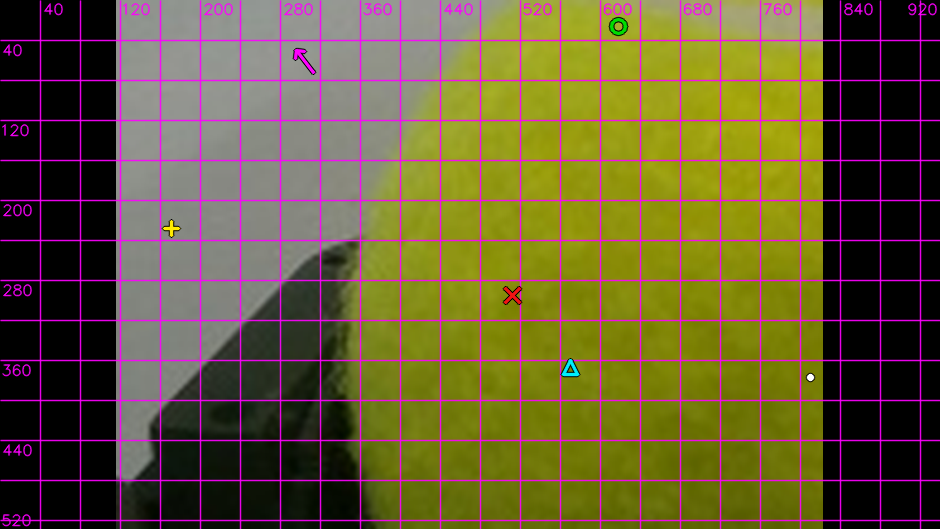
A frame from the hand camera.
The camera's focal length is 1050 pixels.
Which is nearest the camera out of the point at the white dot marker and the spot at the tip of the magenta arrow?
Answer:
point at the white dot marker
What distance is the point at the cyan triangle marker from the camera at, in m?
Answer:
0.045
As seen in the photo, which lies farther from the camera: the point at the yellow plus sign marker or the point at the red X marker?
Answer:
point at the yellow plus sign marker
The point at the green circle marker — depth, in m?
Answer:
0.049
